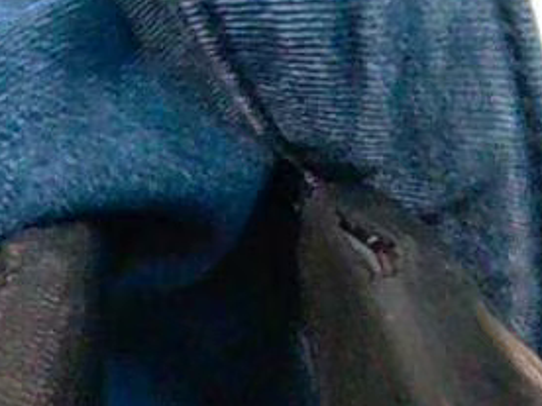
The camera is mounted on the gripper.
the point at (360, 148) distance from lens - 9.2 centimeters.
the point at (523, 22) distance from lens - 9.5 centimeters.
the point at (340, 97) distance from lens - 9.0 centimeters.
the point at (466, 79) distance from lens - 9.4 centimeters.
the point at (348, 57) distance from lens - 8.9 centimeters.
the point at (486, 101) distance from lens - 9.5 centimeters.
